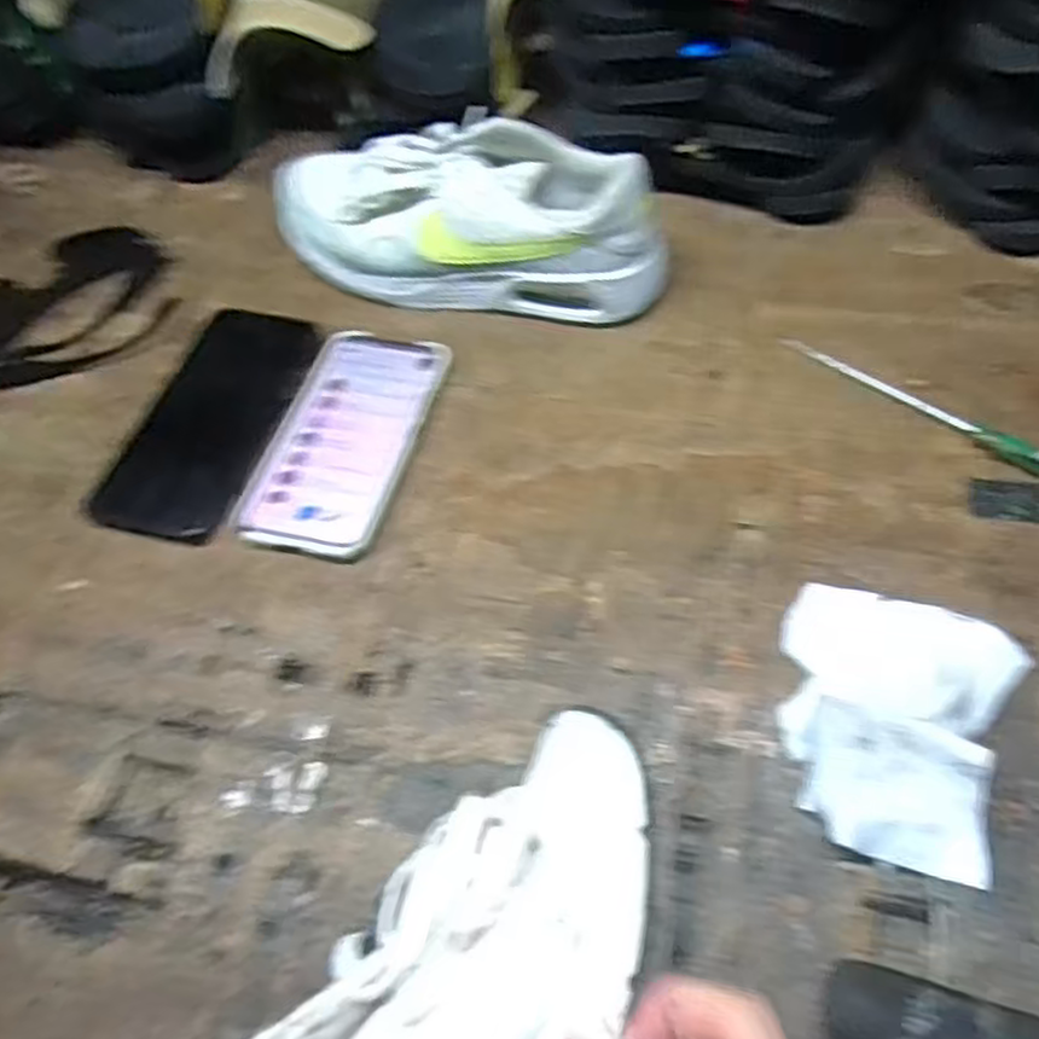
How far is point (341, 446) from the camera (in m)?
0.50
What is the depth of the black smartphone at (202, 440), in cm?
51.9
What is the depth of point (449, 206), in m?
0.51
